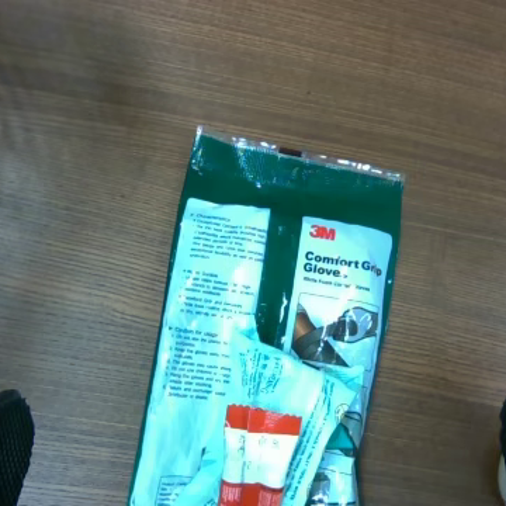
How far must I push the gripper forward so the fingertips line up with the green glove package?
Options: 94.5 cm | 28.9 cm | 15.9 cm | 52.2 cm
15.9 cm
Gripper pointing at the green glove package with under 4 cm of offset from its axis?
Options: No | Yes
No
